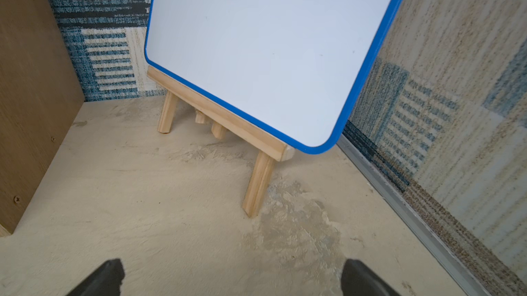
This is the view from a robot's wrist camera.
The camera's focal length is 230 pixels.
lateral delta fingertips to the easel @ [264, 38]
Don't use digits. Right twenty-seven millimetres.
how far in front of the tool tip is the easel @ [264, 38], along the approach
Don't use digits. One hundred sixty-three millimetres.
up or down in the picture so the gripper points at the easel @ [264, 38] Up.
